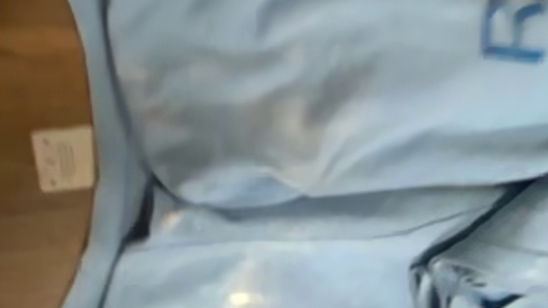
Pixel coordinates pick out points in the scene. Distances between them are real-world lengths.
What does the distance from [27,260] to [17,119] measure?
0.211 ft

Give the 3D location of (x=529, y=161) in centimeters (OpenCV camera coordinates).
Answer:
(12.8, 0.4, 29.7)

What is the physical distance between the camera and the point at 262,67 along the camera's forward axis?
246 millimetres

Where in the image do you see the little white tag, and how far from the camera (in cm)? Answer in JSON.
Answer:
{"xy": [65, 161], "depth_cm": 24.0}

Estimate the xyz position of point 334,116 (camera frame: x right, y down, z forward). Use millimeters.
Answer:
(24, -15, 239)

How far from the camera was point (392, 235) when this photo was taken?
0.29 m

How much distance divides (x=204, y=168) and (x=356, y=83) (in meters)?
0.07

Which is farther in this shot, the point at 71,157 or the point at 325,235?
the point at 325,235

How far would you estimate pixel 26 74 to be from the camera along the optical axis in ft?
0.73

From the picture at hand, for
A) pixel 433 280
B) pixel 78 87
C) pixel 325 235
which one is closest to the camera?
pixel 78 87

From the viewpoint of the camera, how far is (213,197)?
243 mm

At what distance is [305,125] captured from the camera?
0.784 feet

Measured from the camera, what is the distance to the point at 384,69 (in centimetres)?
24.0

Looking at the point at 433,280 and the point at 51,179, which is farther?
the point at 433,280

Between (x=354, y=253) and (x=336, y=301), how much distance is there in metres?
0.03

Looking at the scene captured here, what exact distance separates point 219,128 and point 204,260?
0.07 meters

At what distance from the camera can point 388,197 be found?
0.913 feet

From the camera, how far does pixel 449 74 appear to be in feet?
0.79
